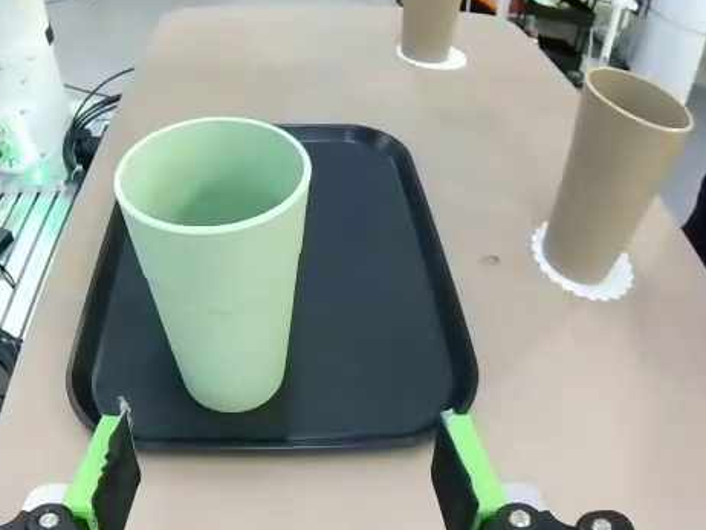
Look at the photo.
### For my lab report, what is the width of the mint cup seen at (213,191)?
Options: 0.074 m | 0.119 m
0.074 m

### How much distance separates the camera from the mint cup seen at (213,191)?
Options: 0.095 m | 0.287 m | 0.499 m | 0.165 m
0.287 m

